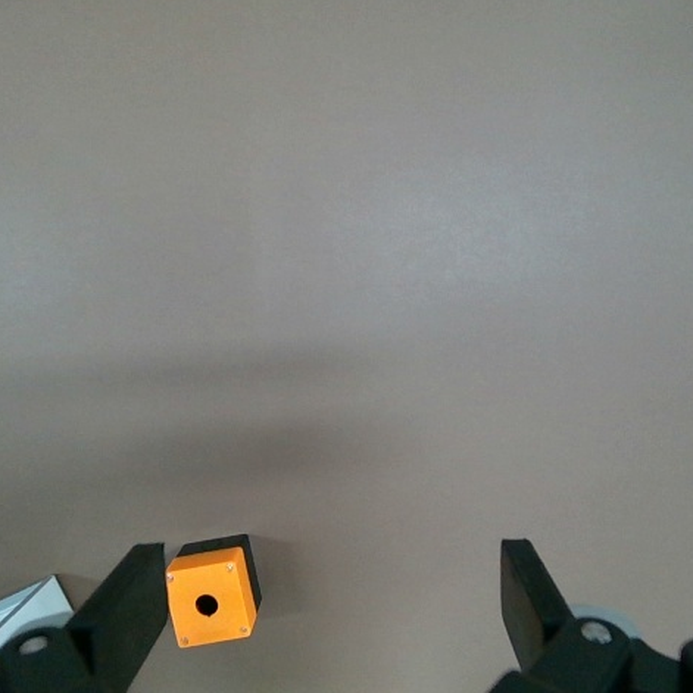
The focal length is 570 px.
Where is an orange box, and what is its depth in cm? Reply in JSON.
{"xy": [212, 583], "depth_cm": 54.3}
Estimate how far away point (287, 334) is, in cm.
58.4
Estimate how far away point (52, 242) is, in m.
0.57
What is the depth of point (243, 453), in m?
0.60
